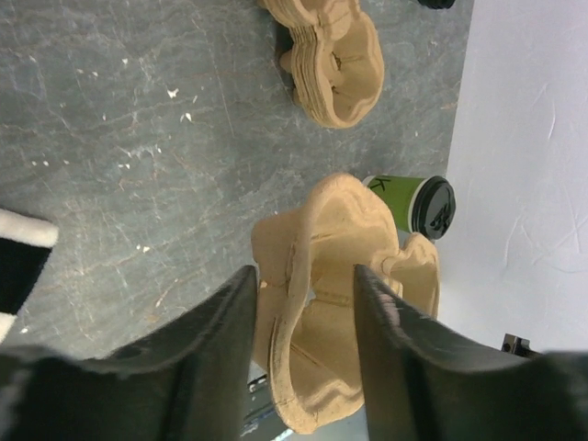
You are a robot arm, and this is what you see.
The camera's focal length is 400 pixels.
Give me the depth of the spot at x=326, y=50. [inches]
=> 17 inches
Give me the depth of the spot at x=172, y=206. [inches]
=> 15 inches
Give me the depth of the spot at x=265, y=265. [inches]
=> 7 inches
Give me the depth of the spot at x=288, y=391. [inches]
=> 6 inches
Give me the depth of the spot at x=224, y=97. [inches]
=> 15 inches
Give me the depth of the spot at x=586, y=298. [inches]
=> 27 inches
